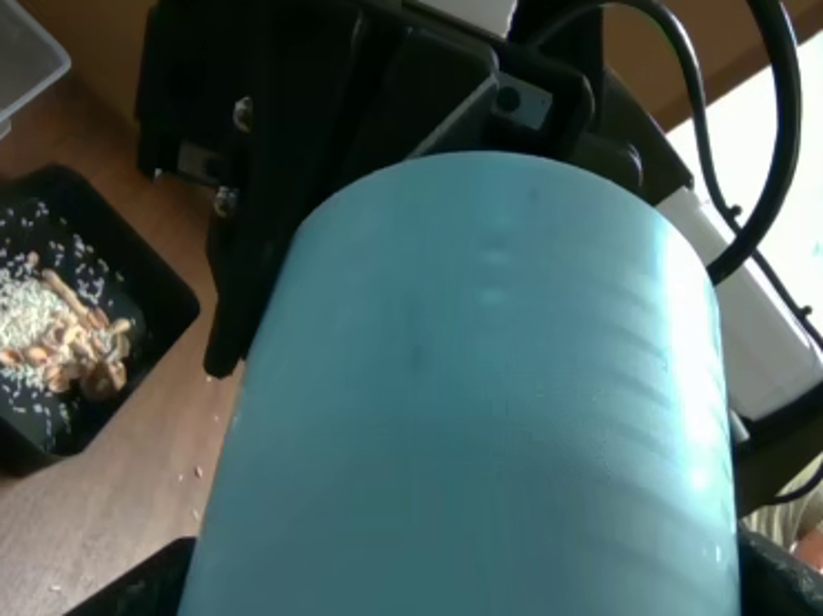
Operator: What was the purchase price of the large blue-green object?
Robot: The purchase price cannot be determined from the photo.
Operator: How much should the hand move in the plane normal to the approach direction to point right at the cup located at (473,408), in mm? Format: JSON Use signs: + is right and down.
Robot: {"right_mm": 1, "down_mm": -30}
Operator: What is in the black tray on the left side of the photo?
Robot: Small white grains and brownish pieces
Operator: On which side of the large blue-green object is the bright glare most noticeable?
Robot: The bright glare is most noticeable on its right side.
